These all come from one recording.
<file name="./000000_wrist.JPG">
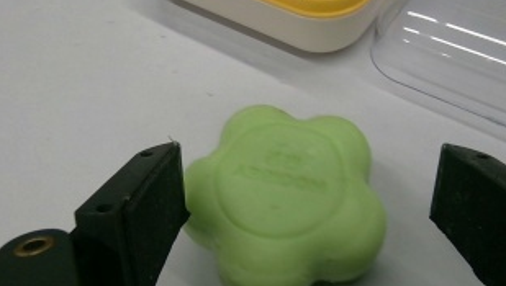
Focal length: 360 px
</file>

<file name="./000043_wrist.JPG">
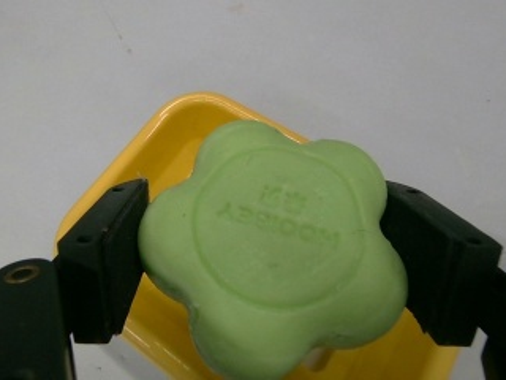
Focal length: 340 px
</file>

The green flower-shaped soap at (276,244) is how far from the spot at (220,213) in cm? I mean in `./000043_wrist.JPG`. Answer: 1.3
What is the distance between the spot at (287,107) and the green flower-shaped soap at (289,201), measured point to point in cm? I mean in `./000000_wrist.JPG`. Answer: 7.2
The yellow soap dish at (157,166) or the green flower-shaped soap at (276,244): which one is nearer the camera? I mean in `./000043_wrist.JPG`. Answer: green flower-shaped soap
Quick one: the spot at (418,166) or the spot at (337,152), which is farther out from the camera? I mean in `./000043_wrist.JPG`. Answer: spot at (418,166)
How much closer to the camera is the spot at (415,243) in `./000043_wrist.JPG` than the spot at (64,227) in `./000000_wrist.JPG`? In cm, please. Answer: 6.4
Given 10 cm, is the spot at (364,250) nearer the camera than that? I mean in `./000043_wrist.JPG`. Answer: Yep.
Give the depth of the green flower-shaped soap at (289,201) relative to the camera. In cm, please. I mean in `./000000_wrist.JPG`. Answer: 10.0
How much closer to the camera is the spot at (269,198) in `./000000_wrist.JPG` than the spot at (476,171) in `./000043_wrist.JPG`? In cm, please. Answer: 6.7
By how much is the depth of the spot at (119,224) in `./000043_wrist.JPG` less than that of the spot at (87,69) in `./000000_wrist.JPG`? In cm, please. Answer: 12.1
